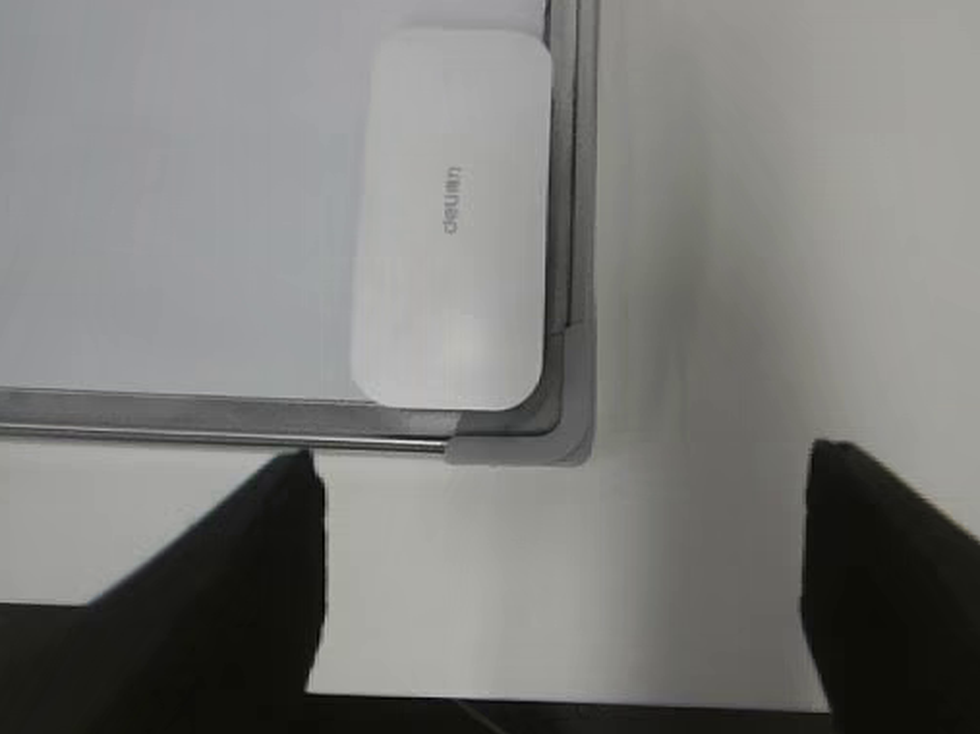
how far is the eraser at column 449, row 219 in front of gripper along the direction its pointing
191 mm
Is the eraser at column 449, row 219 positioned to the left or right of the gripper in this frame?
left
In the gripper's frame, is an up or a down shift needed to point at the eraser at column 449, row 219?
down
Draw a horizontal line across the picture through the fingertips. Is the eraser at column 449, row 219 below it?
no
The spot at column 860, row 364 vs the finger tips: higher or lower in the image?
higher
